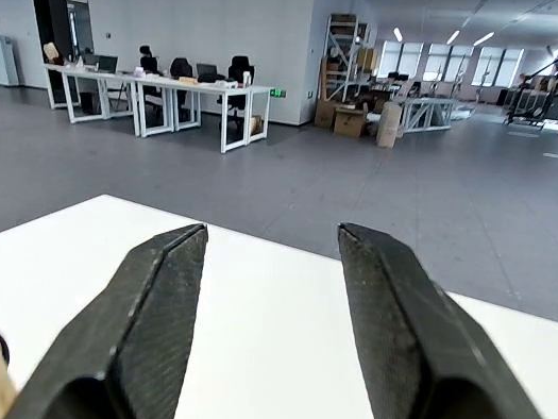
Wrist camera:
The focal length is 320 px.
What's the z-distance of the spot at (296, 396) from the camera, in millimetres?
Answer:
It's roughly 295 millimetres from the lens.
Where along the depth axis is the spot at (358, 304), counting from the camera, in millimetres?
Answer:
The camera is 82 millimetres from the spot at (358, 304).
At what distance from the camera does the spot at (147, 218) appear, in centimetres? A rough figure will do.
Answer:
59 centimetres, roughly.
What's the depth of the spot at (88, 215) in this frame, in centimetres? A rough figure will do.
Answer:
Somewhere near 59 centimetres.
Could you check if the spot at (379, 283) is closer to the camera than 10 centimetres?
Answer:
yes
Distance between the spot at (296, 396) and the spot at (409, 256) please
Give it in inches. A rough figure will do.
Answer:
The distance is about 11 inches.
